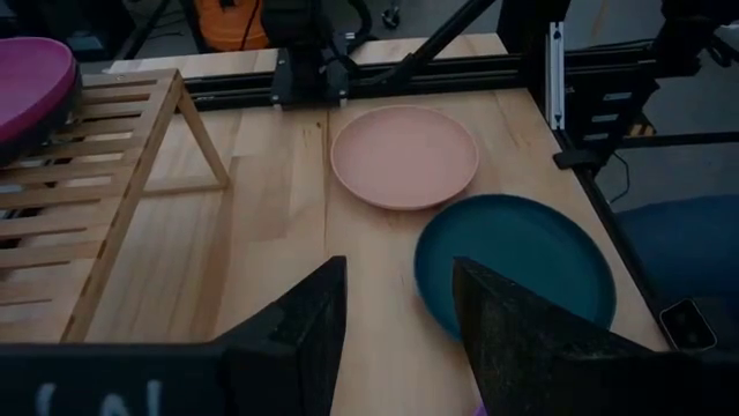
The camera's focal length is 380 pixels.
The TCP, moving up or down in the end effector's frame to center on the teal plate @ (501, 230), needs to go 11.4 centimetres down.
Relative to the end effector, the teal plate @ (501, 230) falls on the right.
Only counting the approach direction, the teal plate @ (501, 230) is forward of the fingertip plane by 30.7 centimetres.
